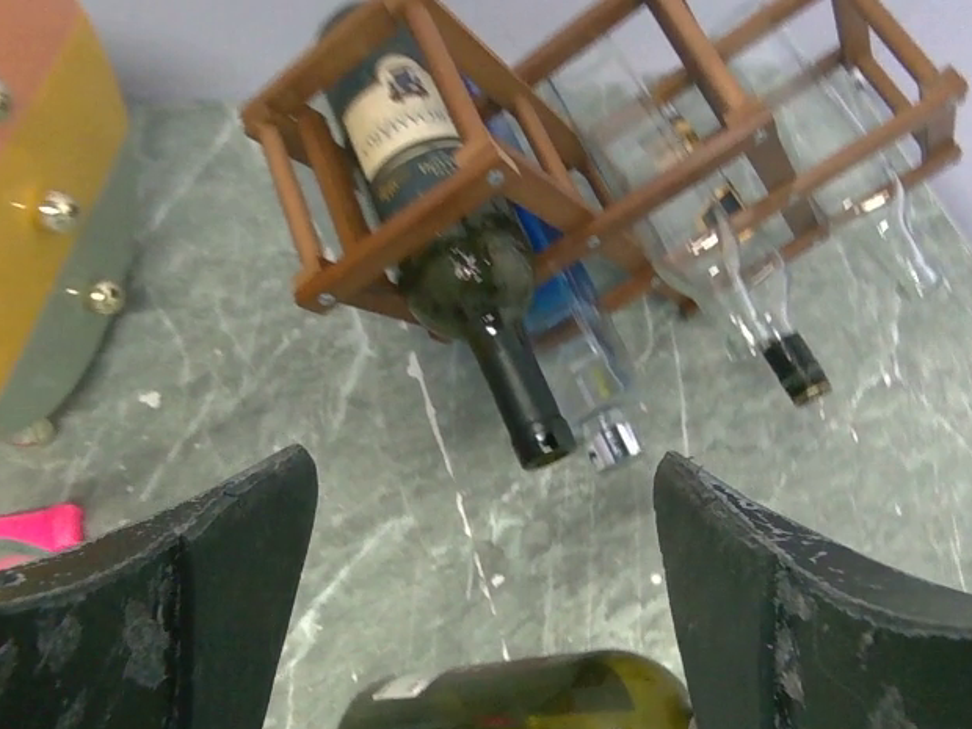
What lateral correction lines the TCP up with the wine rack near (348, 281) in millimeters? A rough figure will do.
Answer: 75 mm left
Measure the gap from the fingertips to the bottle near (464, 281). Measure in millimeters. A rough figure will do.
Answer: ~205 mm
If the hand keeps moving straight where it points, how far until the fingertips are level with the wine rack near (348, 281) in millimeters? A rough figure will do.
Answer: ~164 mm
